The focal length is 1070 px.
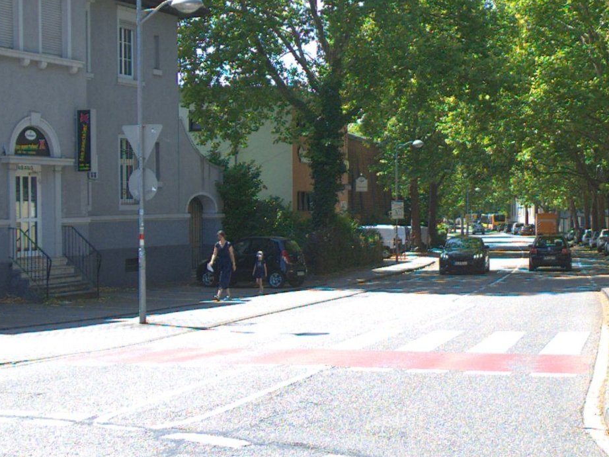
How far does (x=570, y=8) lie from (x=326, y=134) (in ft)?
37.8

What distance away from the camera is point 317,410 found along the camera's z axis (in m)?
9.57

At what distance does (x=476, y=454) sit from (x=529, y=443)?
22.1 inches

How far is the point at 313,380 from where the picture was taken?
1152cm

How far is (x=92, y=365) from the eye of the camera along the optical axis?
13675mm

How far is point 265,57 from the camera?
40345mm

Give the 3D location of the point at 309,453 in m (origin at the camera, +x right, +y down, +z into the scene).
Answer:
(0.03, 1.56, 7.74)

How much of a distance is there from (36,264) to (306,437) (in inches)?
787

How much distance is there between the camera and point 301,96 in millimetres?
44662

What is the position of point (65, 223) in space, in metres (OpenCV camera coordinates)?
(-6.25, -0.12, 28.23)

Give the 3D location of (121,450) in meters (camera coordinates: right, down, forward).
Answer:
(-1.37, 1.59, 8.07)

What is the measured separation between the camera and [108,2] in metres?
32.3

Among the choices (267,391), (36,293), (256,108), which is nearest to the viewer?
(267,391)

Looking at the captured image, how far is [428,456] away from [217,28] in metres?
35.9

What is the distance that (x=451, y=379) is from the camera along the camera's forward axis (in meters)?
11.4

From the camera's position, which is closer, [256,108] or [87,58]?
[87,58]

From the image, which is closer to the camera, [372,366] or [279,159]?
[372,366]

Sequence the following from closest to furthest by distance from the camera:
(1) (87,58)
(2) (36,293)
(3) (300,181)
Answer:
(2) (36,293), (1) (87,58), (3) (300,181)

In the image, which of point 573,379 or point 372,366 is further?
point 372,366

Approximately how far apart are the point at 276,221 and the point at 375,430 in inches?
1388

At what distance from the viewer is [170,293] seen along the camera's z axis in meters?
30.7

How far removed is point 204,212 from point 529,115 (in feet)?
45.8

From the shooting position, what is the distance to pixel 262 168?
1840 inches
